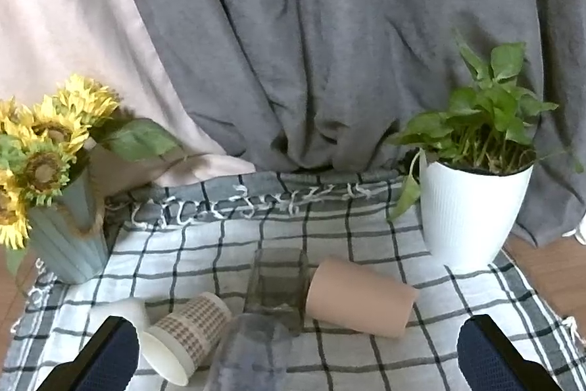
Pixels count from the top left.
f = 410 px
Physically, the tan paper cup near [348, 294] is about 10.6 cm in length.
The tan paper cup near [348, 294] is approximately 6.6 cm in width.
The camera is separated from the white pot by 42.1 cm.
